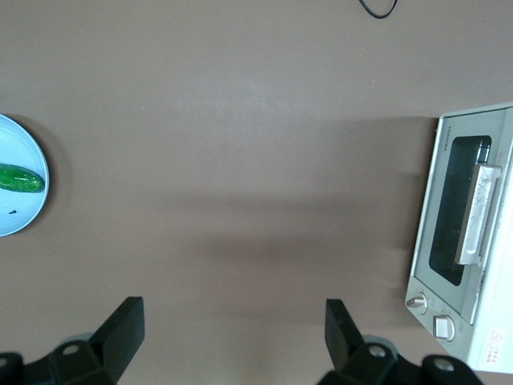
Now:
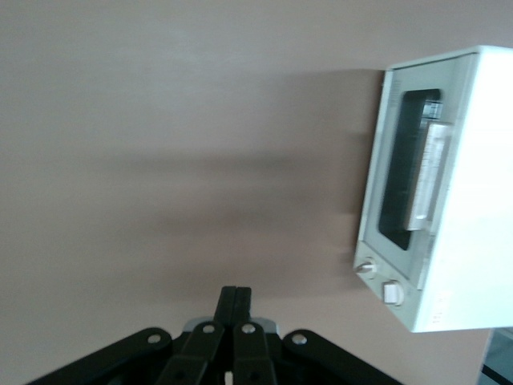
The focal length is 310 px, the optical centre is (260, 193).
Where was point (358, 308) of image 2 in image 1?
[409, 348]
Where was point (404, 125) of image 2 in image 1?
[456, 168]
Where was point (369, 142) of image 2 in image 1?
[422, 182]
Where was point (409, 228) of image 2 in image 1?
[460, 262]
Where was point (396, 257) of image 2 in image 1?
[447, 292]
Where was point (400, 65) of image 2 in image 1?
[452, 113]
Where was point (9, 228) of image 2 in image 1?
[108, 237]
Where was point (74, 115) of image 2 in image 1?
[170, 149]
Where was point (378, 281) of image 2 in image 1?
[429, 316]
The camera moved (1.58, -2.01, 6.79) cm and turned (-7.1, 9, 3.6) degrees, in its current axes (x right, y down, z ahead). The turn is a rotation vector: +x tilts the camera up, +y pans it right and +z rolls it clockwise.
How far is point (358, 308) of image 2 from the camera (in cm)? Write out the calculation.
Match in image 1: (409, 348)
Lens distortion: small
With the camera's turn undone = (409, 348) rotated by (7.1, -9, -3.6) degrees = (354, 288)
Disparity in y = 288 − 308 = -20 px
Pixels from centre = 288 − 193 = 95 px
Depth = (focal length × move down − pixels from centre × move ahead) ÷ disparity = (310 × (-2.01) − 95 × 6.79) ÷ (-20) = (-623.1 − 645.05) ÷ (-20) = -1268.15 ÷ (-20) = 63.4 cm
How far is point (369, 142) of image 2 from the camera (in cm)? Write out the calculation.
Match in image 1: (422, 182)
Lens distortion: small
With the camera's turn undone = (422, 182) rotated by (7.1, -9, -3.6) degrees = (364, 137)
Disparity in x = 364 − 369 = -5 px, too small to triangulate
Depth ≈ 54.8 cm
